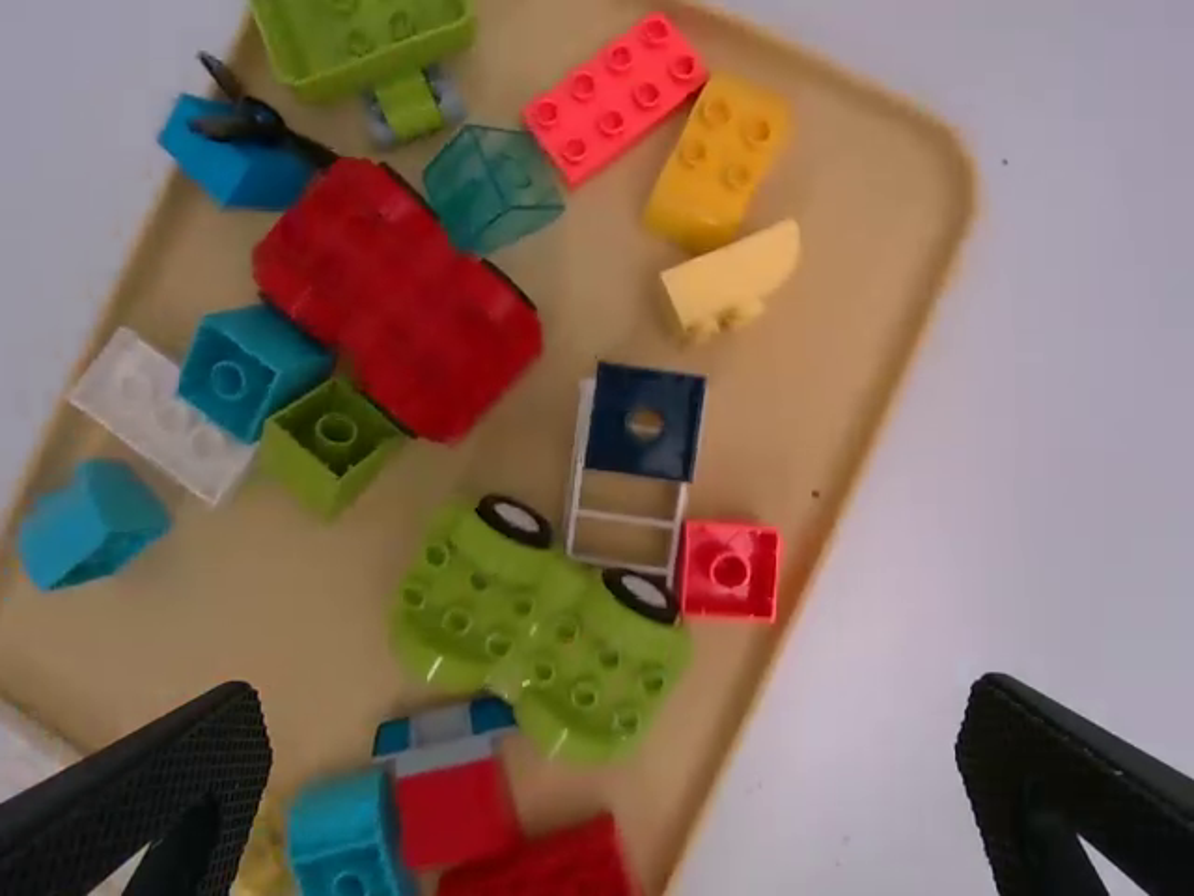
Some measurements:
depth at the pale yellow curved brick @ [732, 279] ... 24 cm
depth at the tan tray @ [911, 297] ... 26 cm
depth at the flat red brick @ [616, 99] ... 26 cm
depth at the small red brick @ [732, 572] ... 24 cm
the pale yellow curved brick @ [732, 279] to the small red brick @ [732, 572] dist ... 10 cm
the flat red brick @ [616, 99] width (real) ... 3 cm
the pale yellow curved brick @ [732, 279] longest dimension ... 5 cm
